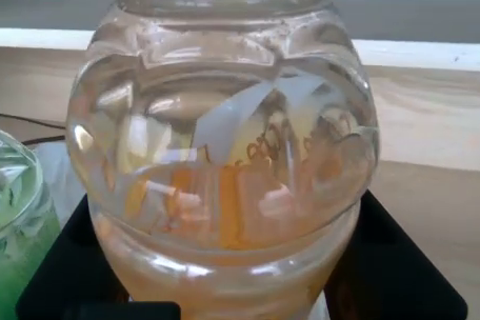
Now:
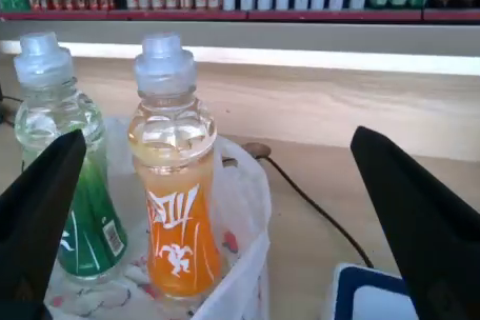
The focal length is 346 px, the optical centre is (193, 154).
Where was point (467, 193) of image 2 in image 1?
out of view
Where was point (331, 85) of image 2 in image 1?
[385, 83]
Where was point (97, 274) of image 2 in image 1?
out of view
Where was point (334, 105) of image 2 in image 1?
[386, 108]
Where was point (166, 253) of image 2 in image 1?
out of view
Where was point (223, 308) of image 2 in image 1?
out of view
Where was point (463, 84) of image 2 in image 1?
out of view
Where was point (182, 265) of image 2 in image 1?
out of view
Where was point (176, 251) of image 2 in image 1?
out of view
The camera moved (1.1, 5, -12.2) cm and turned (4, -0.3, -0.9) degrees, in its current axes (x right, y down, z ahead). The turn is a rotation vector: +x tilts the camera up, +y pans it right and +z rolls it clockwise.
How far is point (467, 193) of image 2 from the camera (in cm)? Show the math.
In image 1: out of view, so can't triangulate
Depth by eye: about 42.6 cm
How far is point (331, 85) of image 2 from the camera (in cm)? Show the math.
In image 1: (385, 83)
Lens distortion: small
With the camera's turn undone = (385, 83) rotated by (-4, 0.3, 0.9) degrees = (386, 111)
Parallax in x = 386 - 331 = 55 px
Pixels from centre = 386 - 193 = 193 px
Depth = (focal length * move right - pixels from centre * move ahead) / parallax = (346 * 1.1 - 193 * (-12.2)) / 55 = (380.6 - (-2354.6)) / 55 = 2735.2 / 55 = 49.7 cm
